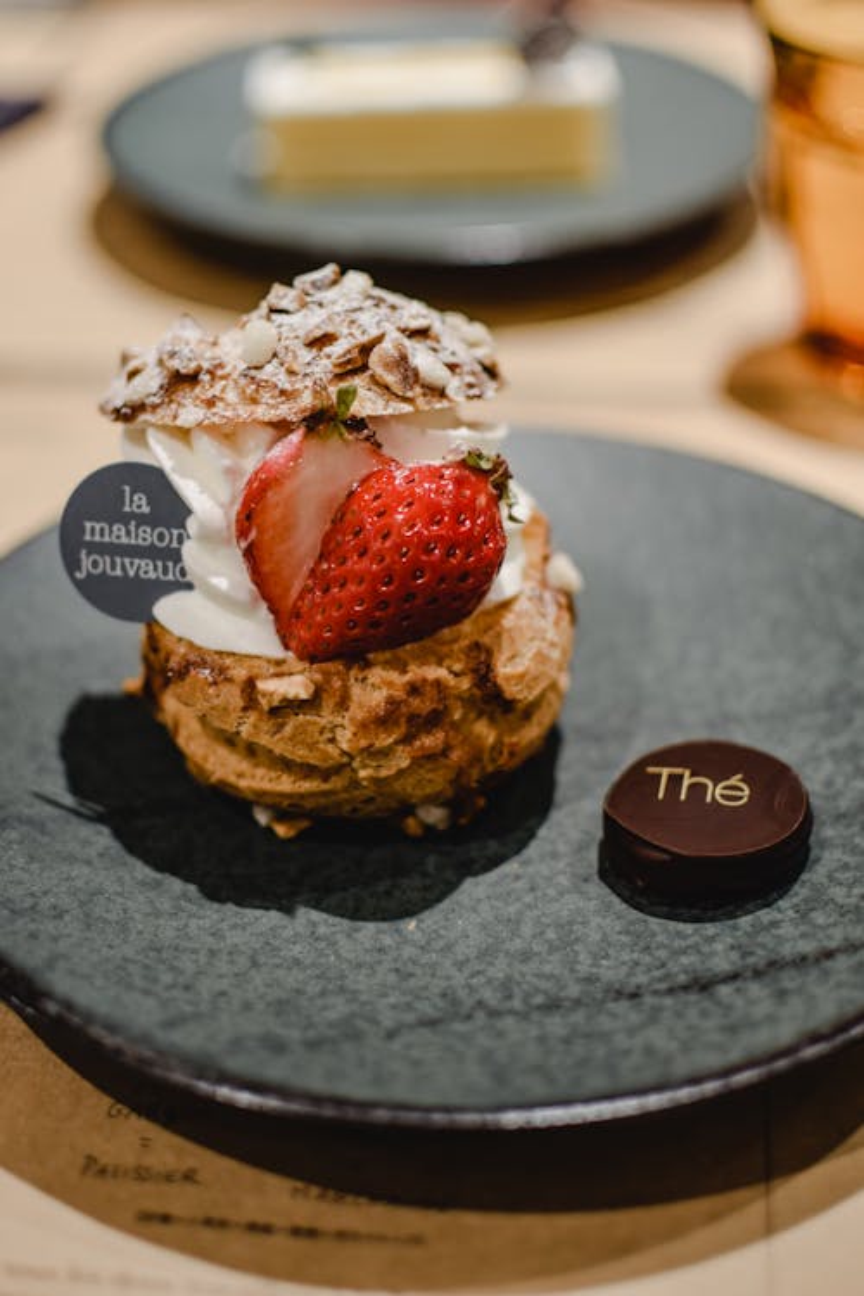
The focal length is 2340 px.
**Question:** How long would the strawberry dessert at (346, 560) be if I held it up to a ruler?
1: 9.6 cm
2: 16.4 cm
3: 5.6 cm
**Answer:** 1

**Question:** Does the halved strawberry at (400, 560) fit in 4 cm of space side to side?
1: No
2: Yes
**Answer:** 2

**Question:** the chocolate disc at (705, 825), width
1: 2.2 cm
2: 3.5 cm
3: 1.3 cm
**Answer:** 2

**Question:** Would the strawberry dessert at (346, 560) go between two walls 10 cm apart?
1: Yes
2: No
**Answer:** 1

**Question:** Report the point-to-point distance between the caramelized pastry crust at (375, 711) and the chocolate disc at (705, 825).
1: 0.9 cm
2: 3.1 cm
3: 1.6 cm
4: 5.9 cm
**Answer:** 4

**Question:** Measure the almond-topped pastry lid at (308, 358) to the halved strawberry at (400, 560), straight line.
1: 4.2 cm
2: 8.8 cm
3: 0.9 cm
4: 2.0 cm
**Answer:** 1

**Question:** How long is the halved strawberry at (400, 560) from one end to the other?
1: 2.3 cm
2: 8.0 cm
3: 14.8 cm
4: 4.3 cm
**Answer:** 4

